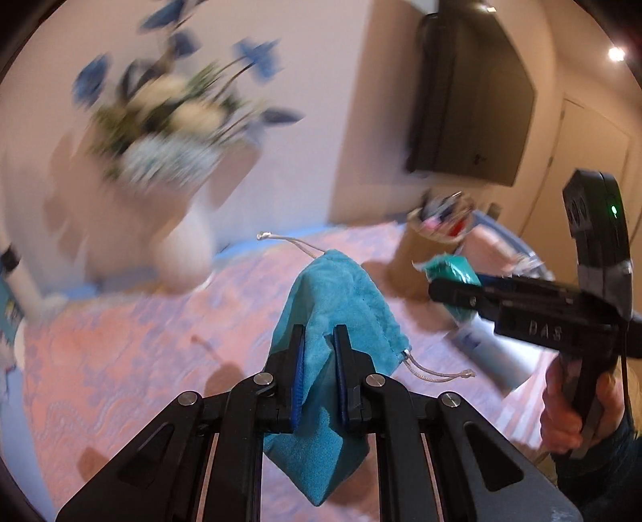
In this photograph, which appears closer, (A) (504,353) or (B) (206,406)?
(B) (206,406)

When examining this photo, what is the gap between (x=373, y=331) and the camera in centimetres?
13.7

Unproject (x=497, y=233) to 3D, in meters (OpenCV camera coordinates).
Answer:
(0.506, -0.097, 0.558)

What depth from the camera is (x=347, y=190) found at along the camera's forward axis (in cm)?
51.0

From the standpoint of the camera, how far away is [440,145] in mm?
424

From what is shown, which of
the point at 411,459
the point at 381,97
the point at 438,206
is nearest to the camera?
the point at 411,459

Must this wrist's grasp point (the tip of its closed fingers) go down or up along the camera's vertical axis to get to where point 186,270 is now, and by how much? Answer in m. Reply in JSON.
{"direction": "up", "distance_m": 0.032}

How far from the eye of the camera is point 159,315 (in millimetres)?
269

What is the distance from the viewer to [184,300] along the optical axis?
29.7cm

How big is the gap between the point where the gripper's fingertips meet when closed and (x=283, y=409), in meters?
0.065

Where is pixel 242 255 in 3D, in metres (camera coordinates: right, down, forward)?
(-0.128, -0.022, 0.401)

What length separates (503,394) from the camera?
237mm

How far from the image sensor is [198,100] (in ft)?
0.636

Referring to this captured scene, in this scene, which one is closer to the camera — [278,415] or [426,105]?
[278,415]

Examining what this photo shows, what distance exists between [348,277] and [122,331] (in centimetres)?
29.1

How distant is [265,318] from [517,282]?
0.281 meters

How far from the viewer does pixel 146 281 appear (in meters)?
0.320

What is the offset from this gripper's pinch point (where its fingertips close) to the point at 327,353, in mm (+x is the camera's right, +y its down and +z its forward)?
(4, 4, -24)

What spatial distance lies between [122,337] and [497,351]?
482mm

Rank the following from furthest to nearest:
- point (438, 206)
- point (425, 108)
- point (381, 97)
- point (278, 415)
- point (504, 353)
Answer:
point (381, 97), point (425, 108), point (438, 206), point (504, 353), point (278, 415)

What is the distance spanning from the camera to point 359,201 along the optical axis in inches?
21.66

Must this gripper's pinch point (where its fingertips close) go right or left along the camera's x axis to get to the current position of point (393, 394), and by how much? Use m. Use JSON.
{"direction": "right", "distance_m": 0.024}

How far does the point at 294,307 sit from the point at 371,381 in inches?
2.98

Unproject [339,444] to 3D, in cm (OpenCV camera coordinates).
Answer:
(0.8, 6.4, 7.3)

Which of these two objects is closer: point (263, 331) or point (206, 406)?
point (206, 406)

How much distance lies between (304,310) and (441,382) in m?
0.236

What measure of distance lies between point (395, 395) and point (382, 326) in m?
0.077
